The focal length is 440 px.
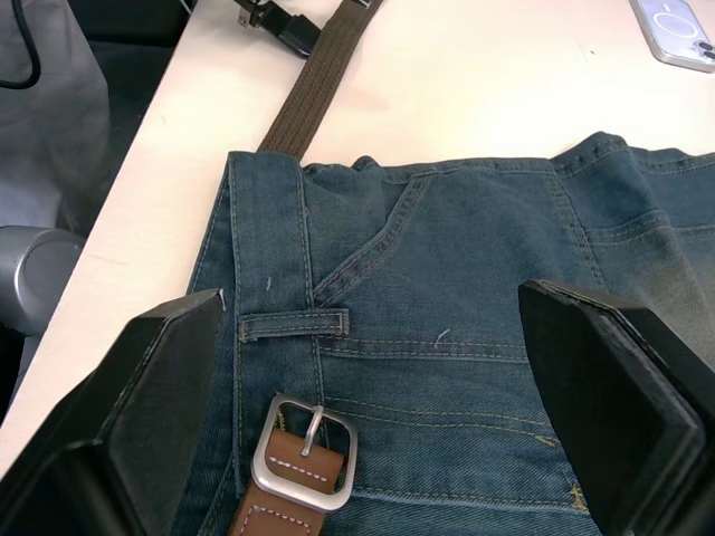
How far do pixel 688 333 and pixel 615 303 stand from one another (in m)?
0.22

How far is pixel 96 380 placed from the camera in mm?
61

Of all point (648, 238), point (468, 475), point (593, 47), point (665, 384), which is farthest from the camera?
point (593, 47)

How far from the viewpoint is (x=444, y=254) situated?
0.24 metres

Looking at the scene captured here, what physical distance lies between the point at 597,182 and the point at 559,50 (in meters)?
0.15

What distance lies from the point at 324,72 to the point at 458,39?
0.12 meters

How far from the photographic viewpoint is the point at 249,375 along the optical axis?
19.2 centimetres

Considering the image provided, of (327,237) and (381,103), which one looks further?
(381,103)

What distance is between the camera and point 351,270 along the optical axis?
0.22 metres

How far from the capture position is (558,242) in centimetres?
26.1

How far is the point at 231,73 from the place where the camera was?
0.934ft

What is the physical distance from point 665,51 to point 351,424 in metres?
0.41

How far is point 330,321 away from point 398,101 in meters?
0.17

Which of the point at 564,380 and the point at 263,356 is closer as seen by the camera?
the point at 564,380

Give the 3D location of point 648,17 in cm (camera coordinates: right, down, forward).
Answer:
(26.5, -22.8, 40.0)

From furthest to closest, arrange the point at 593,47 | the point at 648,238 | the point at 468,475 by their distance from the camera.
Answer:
the point at 593,47, the point at 648,238, the point at 468,475

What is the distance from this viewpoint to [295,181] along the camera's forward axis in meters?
0.24

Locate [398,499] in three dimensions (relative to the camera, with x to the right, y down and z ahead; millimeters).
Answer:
(16, 97, 180)

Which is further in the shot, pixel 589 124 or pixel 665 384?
pixel 589 124

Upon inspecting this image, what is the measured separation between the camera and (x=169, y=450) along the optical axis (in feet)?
0.23

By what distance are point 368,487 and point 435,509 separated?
0.03 m

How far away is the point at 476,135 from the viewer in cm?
29.4

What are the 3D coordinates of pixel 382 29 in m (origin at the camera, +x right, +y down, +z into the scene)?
(0.018, -0.182, 0.338)
